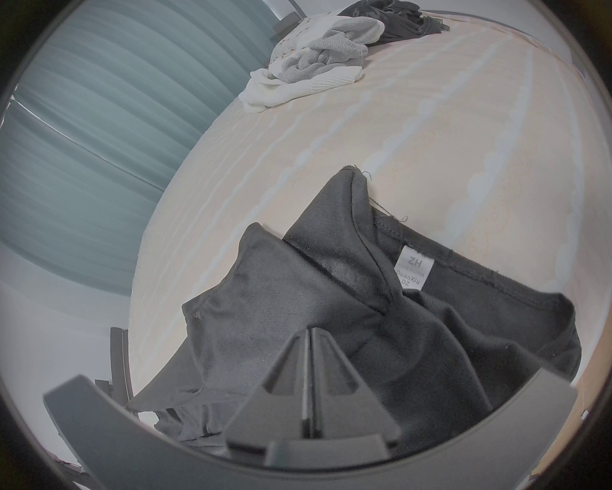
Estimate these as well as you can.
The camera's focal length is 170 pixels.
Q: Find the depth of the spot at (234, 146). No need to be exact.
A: The spot at (234, 146) sits about 31 centimeters away.
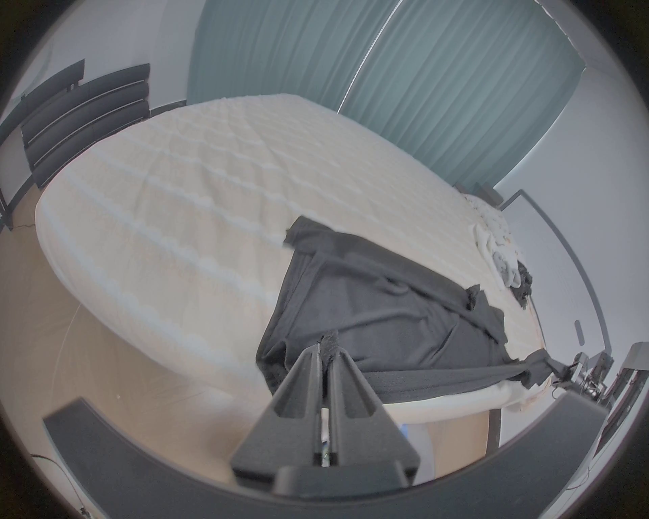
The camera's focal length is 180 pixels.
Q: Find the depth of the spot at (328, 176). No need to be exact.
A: The spot at (328, 176) sits about 38 centimeters away.
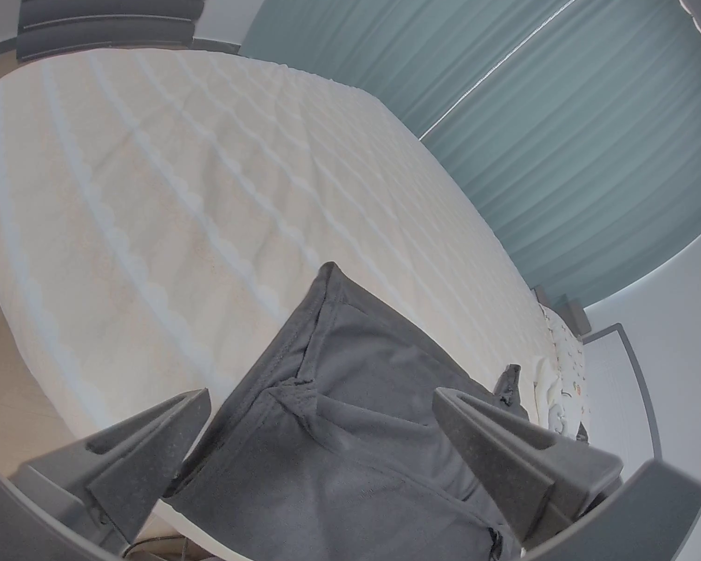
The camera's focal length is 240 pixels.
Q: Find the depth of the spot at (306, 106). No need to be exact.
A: The spot at (306, 106) sits about 47 centimeters away.
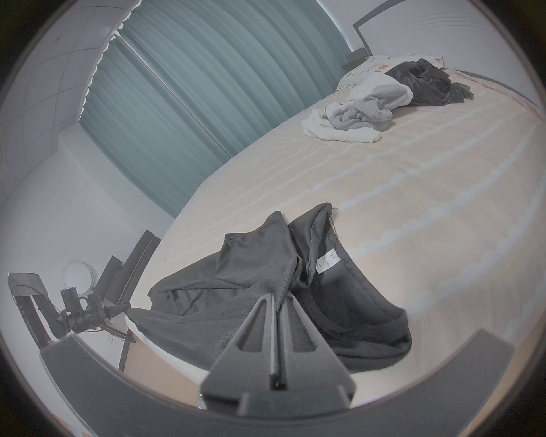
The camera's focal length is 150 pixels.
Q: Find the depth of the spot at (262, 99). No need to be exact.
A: The spot at (262, 99) sits about 122 centimeters away.
